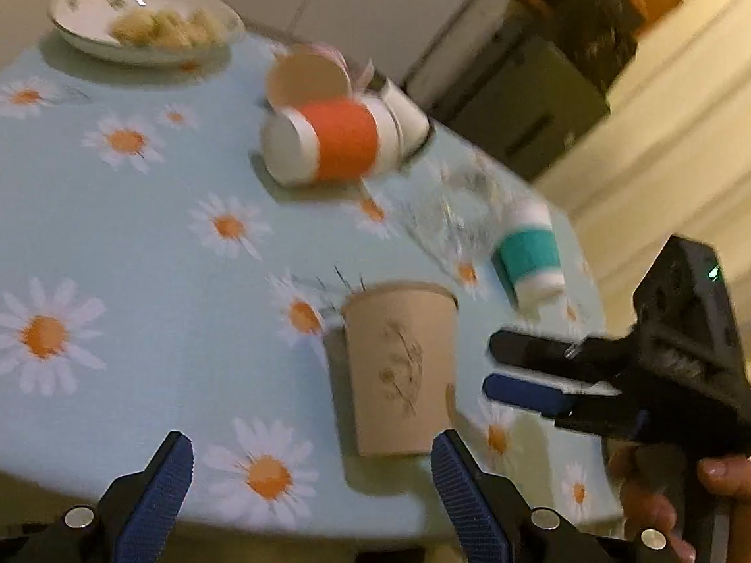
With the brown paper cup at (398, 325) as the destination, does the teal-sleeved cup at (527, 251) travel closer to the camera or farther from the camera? Closer.
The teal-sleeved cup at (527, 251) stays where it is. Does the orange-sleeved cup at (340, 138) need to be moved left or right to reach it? Right.
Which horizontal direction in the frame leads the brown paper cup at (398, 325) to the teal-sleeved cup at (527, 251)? Right.
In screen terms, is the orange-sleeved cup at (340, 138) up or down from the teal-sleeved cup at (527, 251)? Up.
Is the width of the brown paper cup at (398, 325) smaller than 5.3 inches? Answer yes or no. Yes.
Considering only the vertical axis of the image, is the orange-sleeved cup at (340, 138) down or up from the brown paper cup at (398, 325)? Up.
